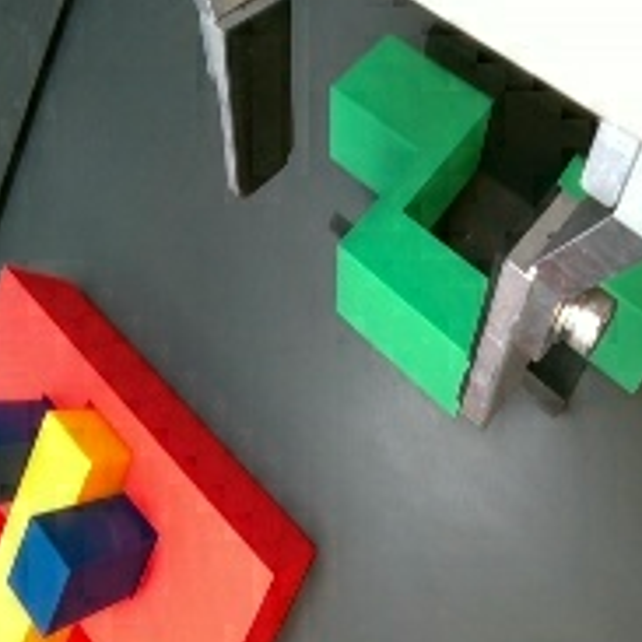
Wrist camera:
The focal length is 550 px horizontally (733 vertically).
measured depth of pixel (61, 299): 14 inches
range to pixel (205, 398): 14 inches
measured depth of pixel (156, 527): 11 inches
